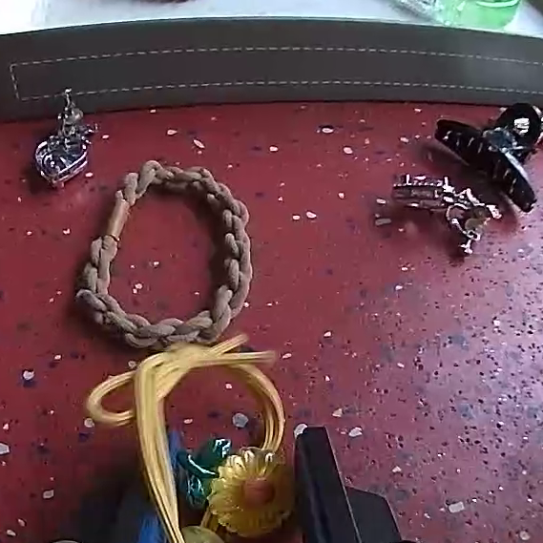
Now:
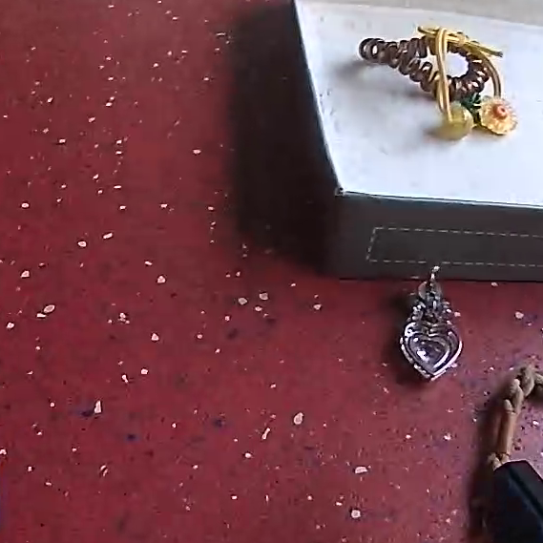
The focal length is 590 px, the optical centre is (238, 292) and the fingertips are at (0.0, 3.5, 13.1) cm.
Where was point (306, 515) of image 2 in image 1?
out of view
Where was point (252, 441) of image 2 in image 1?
out of view
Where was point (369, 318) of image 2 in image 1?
[21, 148]
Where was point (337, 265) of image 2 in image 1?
out of view
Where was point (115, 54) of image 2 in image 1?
out of view
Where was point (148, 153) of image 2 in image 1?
out of view
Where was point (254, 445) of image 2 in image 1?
out of view
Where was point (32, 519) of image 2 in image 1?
out of view
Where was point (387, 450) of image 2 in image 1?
[7, 245]
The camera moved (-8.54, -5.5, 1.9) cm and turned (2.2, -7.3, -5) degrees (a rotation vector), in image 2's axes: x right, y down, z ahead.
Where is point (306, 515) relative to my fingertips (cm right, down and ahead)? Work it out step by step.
In image 1: out of view, so can't triangulate
Depth ≈ 14.1 cm
Right of the camera ≈ 1.7 cm
Down from the camera ≈ 5.6 cm
From the fingertips = (right, down, depth) - fingertips = (1.7, 5.6, 14.1) - (0.0, 3.5, 13.1) = (1.7, 2.1, 1.0) cm
Would closing now pinch that exact spot? no
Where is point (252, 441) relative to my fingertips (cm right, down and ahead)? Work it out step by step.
In image 1: out of view, so can't triangulate
Depth ≈ 15.4 cm
Right of the camera = (x - centre x) · depth / focal length = (252 - 238) · 15.4 / 590 = 0.4 cm
Down from the camera = (y - centre y) · depth / focal length = (441 - 292) · 15.4 / 590 = 3.9 cm
From the fingertips = (right, down, depth) - fingertips = (0.4, 3.9, 15.4) - (0.0, 3.5, 13.1) = (0.4, 0.4, 2.3) cm
Would closing now pinch that exact spot? no
